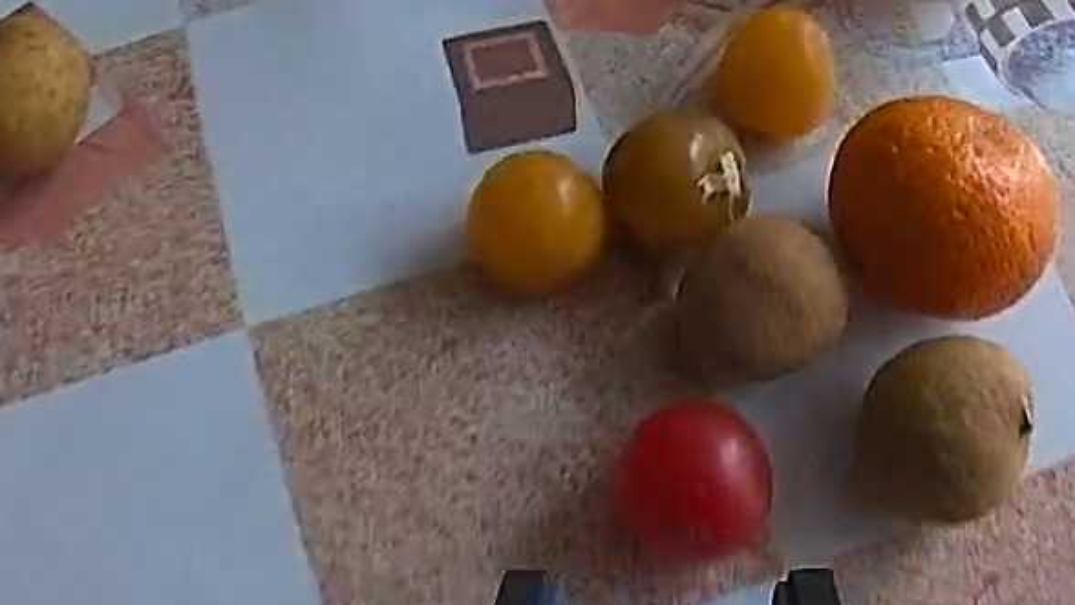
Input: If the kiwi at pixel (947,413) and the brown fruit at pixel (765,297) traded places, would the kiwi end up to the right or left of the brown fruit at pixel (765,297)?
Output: left
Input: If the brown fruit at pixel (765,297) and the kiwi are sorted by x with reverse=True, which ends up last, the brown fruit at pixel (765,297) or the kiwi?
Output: the brown fruit
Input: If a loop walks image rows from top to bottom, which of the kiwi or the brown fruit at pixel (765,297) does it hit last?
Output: the kiwi
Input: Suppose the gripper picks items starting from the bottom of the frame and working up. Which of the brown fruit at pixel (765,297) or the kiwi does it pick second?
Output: the brown fruit
